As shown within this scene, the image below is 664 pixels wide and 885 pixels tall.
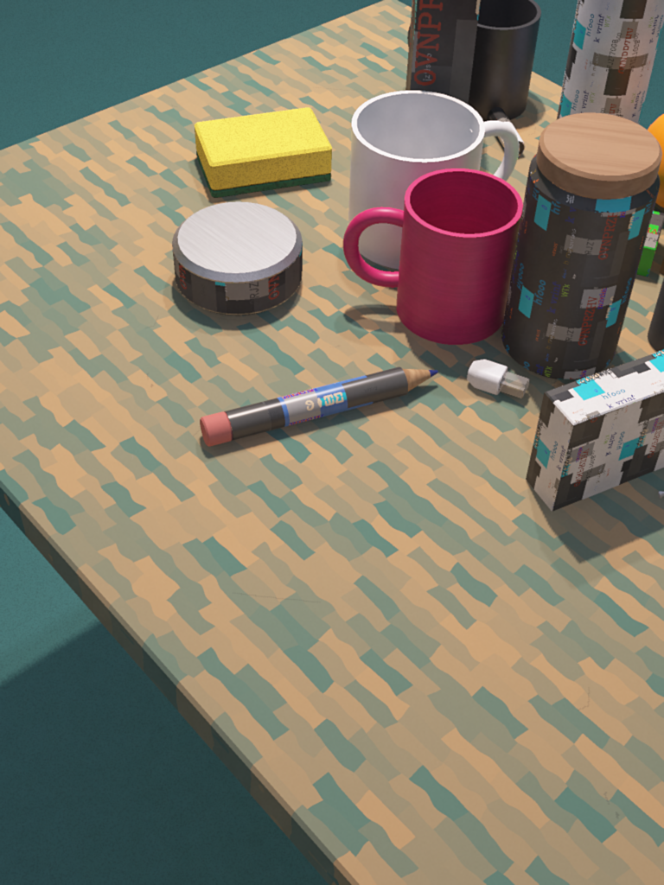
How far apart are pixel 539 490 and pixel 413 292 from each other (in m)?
0.16

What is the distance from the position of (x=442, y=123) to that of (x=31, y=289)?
30.1 cm

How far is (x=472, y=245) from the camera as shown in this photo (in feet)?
2.23

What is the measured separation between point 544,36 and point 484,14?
4.972 feet

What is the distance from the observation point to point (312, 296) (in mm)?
767

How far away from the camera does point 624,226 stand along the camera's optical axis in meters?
0.63

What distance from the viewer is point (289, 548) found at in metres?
0.62

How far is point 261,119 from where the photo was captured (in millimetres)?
862

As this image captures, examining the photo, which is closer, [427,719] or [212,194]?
[427,719]

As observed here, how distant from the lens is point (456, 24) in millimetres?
767

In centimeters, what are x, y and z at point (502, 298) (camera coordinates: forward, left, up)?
(72.8, -10.8, 9.1)

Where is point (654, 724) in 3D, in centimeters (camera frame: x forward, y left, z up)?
(55.2, -15.4, -13.5)

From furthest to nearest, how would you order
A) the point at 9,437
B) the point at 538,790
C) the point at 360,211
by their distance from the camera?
the point at 360,211
the point at 9,437
the point at 538,790

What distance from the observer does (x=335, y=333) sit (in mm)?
742

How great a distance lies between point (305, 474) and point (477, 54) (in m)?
0.41

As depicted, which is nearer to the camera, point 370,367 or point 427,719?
point 427,719

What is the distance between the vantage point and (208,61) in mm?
2230
